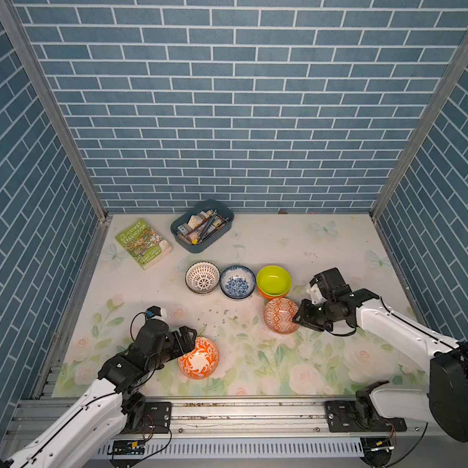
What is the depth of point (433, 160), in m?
0.94
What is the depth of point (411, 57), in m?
0.81
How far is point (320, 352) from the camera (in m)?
0.86
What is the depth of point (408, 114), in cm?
93.8
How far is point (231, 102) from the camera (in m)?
0.91
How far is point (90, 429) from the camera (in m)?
0.52
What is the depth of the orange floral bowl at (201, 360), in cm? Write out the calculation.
Endpoints: (187, 375), (215, 344)
Real size ~ 11.3 cm
Size in pixels = sqrt((215 - 187)**2 + (375 - 344)**2) = 42 px
Focal length ~ 290 px
Distance = focal length * real size / size in pixels = 290 * 11.3 / 42 = 78.0 cm
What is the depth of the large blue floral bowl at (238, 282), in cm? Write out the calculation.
Endpoints: (219, 282), (256, 282)
Real size ~ 12.4 cm
Size in pixels = 256 - 219 = 37 px
Distance = focal length * real size / size in pixels = 290 * 12.4 / 37 = 97.2 cm
